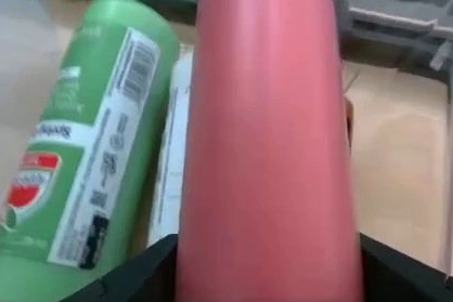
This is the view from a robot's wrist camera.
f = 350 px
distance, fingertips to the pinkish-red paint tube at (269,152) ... 3.8 cm.
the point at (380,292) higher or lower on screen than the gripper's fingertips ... Lower.
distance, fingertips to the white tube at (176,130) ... 6.4 cm.
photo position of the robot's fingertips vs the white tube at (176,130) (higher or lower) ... Lower.
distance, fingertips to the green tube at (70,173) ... 8.0 cm.
